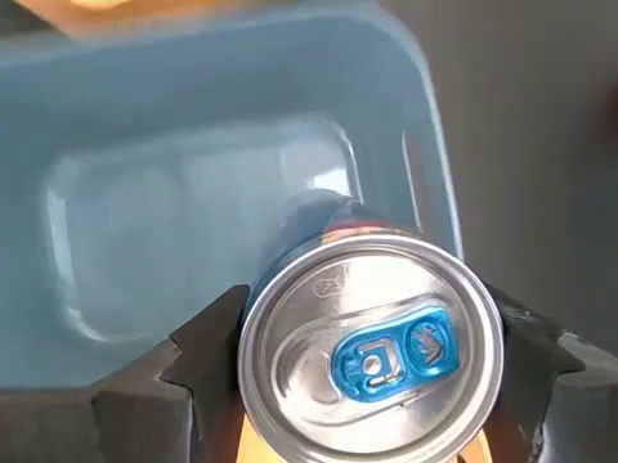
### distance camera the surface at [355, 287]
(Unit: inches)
3.4 inches.

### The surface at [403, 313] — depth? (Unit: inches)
About 3.3 inches from the camera.

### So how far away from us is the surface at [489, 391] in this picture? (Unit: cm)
It's roughly 7.8 centimetres from the lens.

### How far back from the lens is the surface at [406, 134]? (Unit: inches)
9.8 inches from the camera.

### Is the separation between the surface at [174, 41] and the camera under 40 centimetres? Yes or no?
Yes

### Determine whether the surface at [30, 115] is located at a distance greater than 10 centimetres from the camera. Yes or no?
Yes

